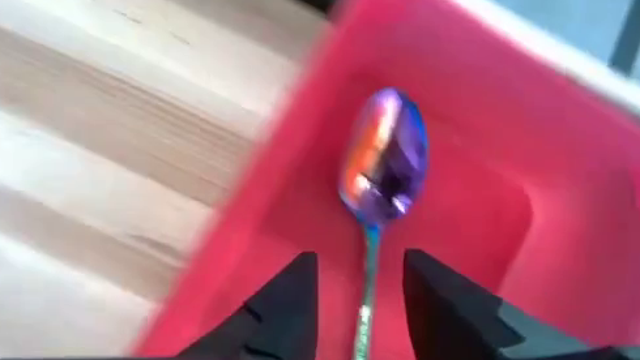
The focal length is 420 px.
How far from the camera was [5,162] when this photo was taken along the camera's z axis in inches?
6.68

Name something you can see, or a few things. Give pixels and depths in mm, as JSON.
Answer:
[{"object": "iridescent spoon", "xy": [380, 184], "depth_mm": 160}, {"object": "pink tray", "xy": [576, 209], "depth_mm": 181}]

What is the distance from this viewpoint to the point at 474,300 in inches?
2.92

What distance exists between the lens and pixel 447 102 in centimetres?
17.7

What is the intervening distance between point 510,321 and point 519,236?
13.7 centimetres

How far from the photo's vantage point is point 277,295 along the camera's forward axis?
0.08 m

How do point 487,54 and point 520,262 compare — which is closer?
point 487,54

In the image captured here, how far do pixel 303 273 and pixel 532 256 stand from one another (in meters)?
0.14

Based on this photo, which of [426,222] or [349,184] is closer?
[349,184]

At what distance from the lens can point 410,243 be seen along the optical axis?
18.5 cm

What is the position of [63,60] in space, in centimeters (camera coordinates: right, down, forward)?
(-10.6, -4.9, 17.7)

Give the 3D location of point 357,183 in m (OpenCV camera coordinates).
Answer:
(0.014, 0.001, 0.162)

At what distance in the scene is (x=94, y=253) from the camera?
0.17m

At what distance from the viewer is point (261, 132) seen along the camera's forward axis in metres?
0.18

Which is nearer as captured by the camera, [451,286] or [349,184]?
[451,286]

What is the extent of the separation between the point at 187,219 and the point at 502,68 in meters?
0.13

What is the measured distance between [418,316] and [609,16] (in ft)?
0.67

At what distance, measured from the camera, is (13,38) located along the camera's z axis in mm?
175
